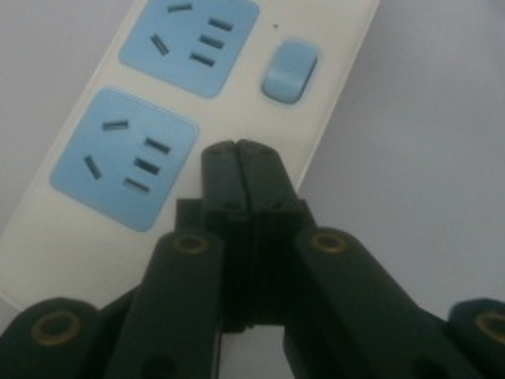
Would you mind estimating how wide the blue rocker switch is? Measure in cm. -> 1.2 cm
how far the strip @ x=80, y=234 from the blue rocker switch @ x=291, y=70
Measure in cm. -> 7.6 cm
